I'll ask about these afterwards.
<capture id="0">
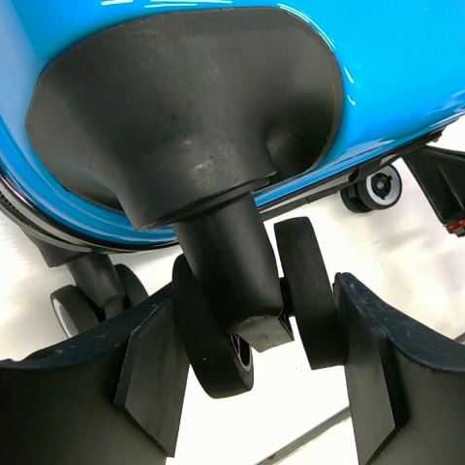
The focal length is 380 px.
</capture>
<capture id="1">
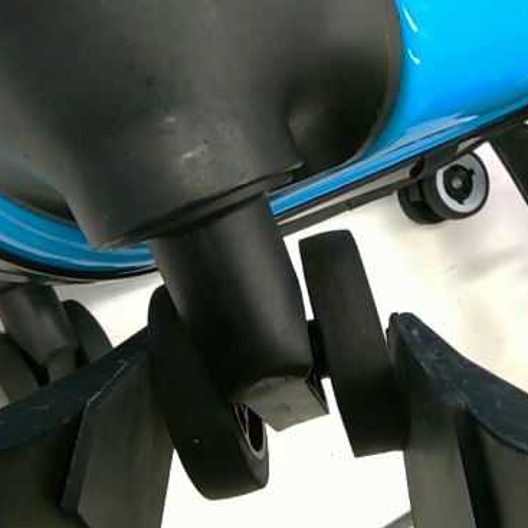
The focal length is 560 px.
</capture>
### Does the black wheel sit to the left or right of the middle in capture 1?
Right

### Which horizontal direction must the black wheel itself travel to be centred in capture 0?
Left

